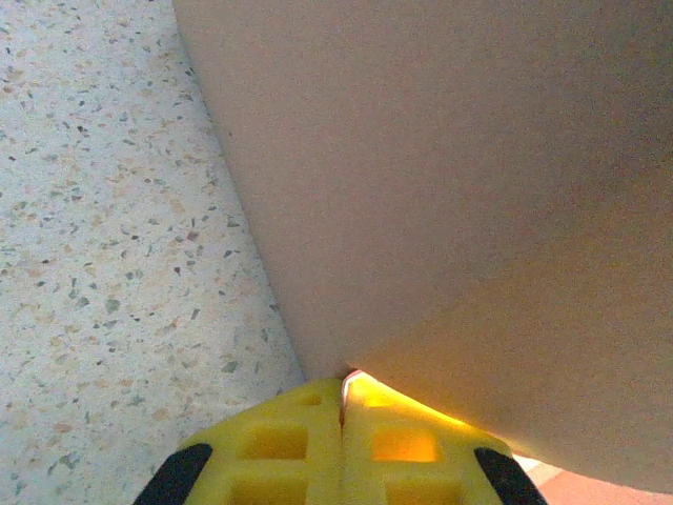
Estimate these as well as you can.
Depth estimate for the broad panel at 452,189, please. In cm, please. 5.5 cm.
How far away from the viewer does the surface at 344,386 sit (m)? 0.086 m.
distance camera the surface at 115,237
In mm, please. 116 mm.
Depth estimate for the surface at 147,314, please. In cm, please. 10.9 cm.
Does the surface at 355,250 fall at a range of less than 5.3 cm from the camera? No.
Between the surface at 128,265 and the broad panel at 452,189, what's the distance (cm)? 9.5 cm.
